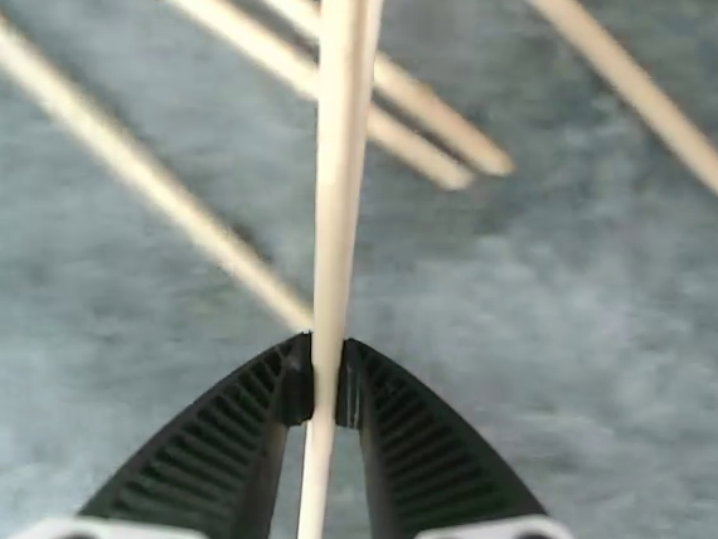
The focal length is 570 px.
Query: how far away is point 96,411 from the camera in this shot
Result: approximately 0.182 m
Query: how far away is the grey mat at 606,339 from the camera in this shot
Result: approximately 0.168 m
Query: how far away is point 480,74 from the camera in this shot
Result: approximately 0.132 m
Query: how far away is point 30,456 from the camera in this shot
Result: approximately 0.192 m
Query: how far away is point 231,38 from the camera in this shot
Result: approximately 0.128 m
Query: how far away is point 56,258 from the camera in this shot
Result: approximately 0.155 m
